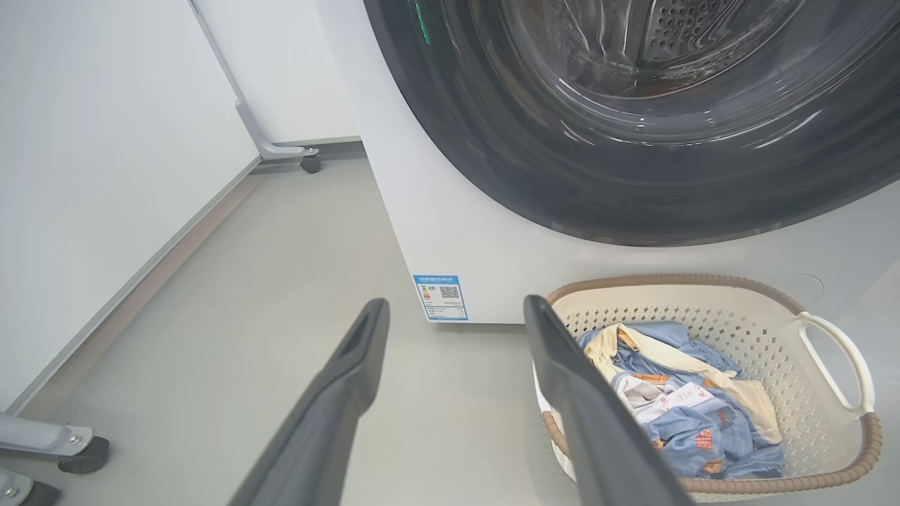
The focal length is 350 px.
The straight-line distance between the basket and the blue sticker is 30.2 cm.
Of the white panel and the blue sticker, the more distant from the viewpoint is the white panel.
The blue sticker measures 5.7 cm across.
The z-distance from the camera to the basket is 36.7 cm.
